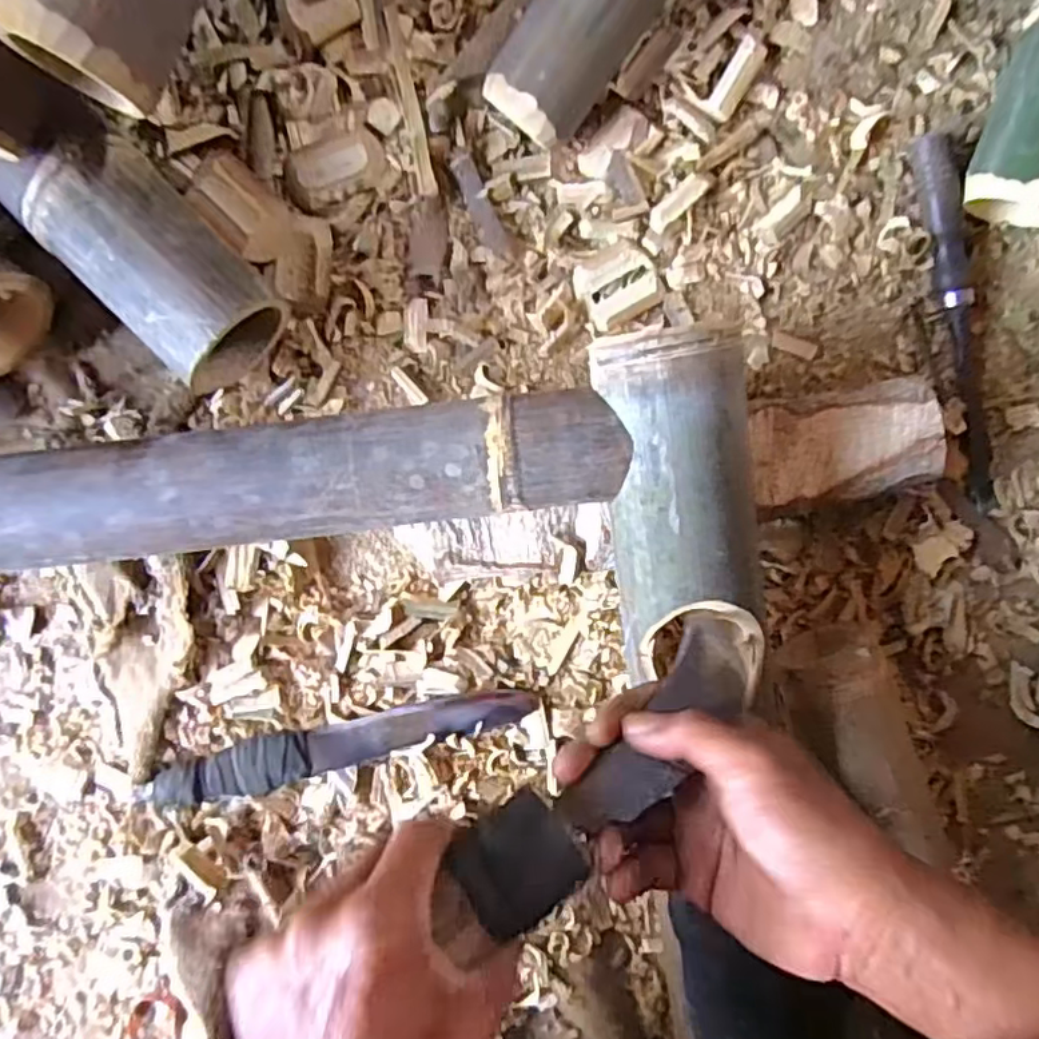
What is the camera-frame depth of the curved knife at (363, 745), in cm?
51.9
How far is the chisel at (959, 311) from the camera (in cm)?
49.6
